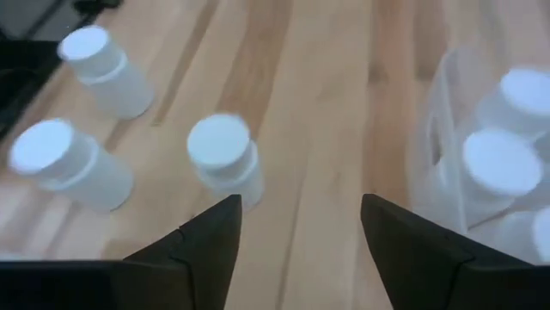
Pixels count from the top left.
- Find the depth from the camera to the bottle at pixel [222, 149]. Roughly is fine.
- ~154 millimeters
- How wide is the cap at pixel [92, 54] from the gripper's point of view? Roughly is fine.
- ~35 millimeters
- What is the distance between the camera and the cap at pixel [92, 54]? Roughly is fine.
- ~199 millimeters
